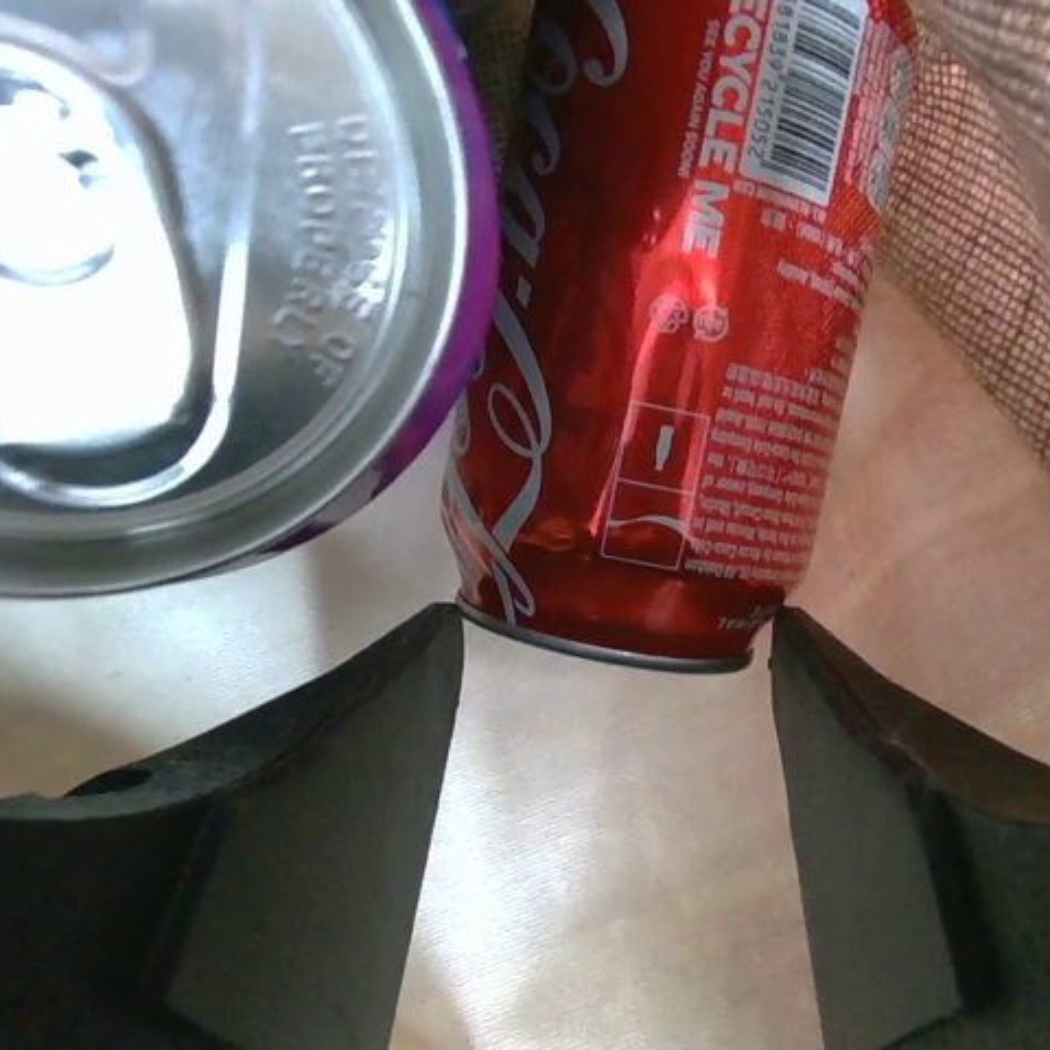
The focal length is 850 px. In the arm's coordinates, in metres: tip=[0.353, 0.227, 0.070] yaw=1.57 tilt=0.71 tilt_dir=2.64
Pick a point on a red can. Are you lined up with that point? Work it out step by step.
Red can: pixel (659, 329)
Spot straight below the gripper: (615, 630)
Offset right in the image: about -0.002 m
Offset up in the image: about 0.053 m
Image right, in the arm's axes = (cos(yaw), sin(yaw)) = (cos(1.57), sin(1.57)) = (0.001, 1.000)
Image up, in the arm's axes = (-sin(yaw), cos(yaw)) = (-1.000, 0.001)
Move = offset right * image right + offset up * image up = -0.002 * (0.001, 1.000) + 0.053 * (-1.000, 0.001) = (-0.053, -0.002) m
Goal = tip + move = (0.353, 0.227) + (-0.053, -0.002) = (0.300, 0.225) m
Distance to move = sqrt((-0.053)^2 + (-0.002)^2) = 0.053 m
Lined up (within 0.02 m)? 0.053 >= 0.02, so no
